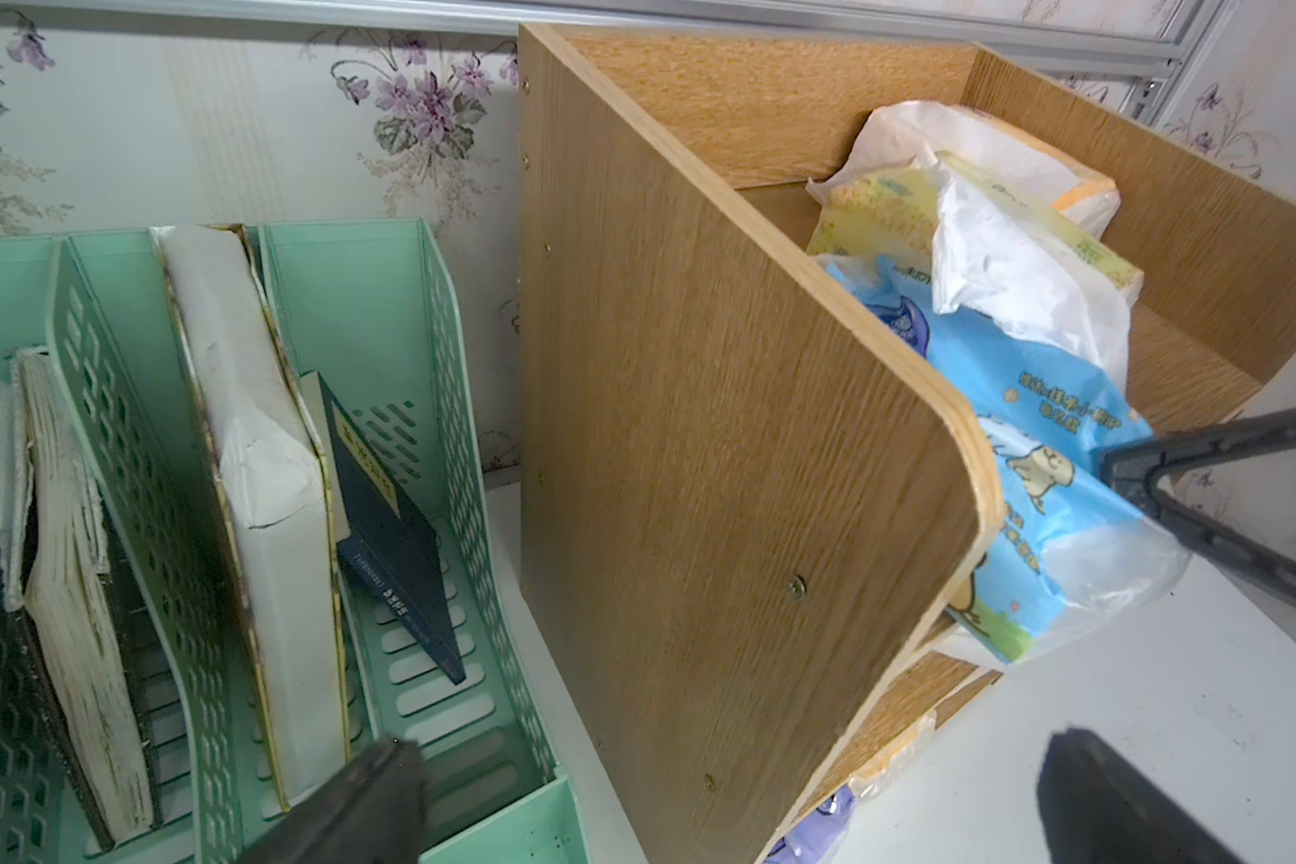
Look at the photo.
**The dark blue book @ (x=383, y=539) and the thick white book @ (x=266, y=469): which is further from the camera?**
The dark blue book.

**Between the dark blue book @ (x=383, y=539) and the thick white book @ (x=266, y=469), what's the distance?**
15.7 centimetres.

